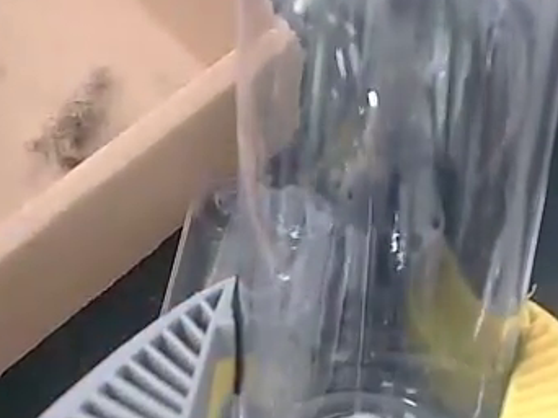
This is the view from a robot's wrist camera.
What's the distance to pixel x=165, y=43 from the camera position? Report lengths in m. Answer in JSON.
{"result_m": 0.263}
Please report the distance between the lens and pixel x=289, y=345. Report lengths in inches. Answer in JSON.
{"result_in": 4.3}
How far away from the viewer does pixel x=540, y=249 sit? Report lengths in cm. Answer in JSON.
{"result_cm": 22.4}
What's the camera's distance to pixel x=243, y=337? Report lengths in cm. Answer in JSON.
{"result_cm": 11.8}
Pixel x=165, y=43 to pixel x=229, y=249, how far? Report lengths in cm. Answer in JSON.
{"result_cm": 8.7}
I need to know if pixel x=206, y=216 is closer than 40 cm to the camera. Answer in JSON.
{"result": true}
